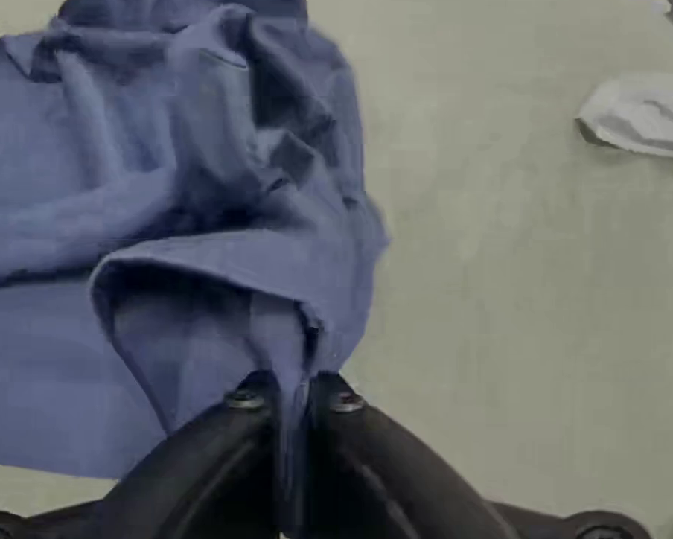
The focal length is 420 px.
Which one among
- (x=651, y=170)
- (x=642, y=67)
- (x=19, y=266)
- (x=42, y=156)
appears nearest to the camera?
(x=19, y=266)

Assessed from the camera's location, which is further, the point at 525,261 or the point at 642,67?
the point at 642,67

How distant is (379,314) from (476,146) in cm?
13.0

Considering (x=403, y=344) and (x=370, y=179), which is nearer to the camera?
(x=403, y=344)

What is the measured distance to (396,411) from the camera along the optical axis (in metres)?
0.178

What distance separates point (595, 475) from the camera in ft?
0.558

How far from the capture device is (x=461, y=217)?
0.741ft

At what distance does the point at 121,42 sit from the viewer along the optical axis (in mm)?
237

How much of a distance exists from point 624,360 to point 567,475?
0.234 ft

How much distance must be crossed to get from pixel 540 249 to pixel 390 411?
12.3cm

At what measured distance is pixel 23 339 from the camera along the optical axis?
189mm

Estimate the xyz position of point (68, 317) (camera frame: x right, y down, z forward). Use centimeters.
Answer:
(-14.3, 3.1, 19.9)

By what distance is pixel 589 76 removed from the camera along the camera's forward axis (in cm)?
31.2

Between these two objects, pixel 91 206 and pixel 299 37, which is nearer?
pixel 91 206

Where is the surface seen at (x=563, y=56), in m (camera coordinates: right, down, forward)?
(0.215, -0.184, 0.322)

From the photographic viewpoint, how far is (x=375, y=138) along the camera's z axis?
0.244 meters

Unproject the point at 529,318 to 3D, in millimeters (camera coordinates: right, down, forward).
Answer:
(98, 27, 204)

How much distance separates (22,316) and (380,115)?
247mm

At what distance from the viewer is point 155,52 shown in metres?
0.242

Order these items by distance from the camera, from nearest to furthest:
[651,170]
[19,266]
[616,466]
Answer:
[616,466]
[19,266]
[651,170]

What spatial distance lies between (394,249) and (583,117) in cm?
19.4

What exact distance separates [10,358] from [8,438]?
45mm

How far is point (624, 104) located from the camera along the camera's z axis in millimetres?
271
